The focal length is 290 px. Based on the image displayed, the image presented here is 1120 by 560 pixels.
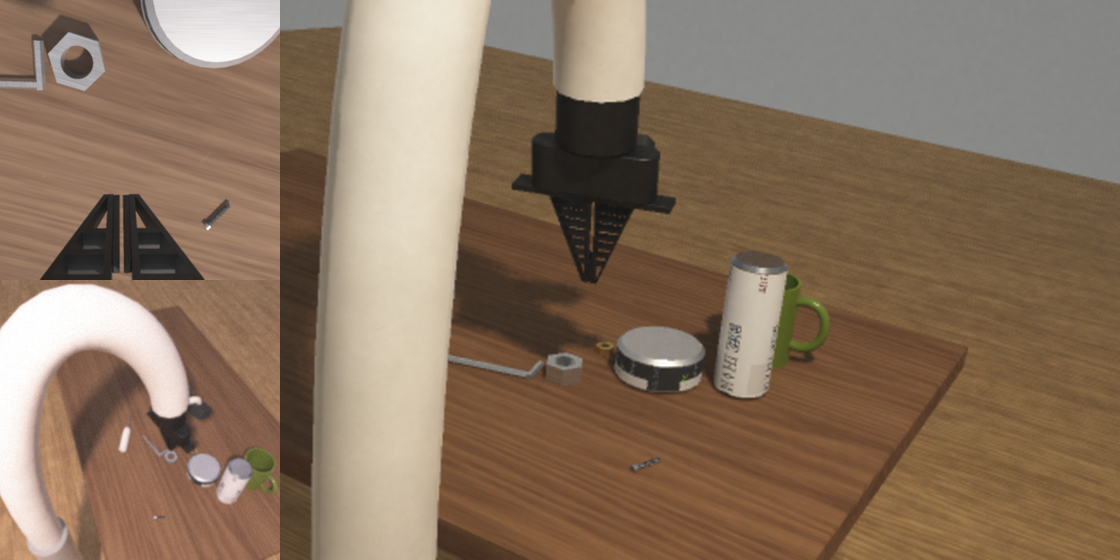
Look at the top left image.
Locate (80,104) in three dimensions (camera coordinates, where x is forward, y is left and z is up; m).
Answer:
(0.210, 0.043, 0.026)

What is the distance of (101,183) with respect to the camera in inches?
9.24

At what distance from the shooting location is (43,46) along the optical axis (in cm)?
19.1

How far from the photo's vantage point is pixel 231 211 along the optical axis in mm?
253

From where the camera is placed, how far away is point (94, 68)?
186 millimetres

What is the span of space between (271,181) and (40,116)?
0.623 ft

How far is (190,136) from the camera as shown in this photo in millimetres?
226

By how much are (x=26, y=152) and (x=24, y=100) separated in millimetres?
41

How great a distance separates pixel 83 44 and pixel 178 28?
0.06m

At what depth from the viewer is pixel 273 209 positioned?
0.26m

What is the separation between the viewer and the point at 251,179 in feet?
0.80

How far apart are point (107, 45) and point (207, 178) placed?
0.423ft

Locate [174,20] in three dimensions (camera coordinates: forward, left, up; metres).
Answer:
(0.163, -0.019, 0.065)

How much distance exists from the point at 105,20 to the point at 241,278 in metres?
0.25

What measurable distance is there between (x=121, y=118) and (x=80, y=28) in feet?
0.22

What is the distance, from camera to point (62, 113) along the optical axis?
0.21 meters

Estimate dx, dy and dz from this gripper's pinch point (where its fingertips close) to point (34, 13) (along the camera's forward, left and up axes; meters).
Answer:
(0.080, 0.061, 0.104)

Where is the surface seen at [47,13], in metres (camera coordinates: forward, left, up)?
(0.188, 0.060, 0.082)

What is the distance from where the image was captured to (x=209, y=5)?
0.529 ft
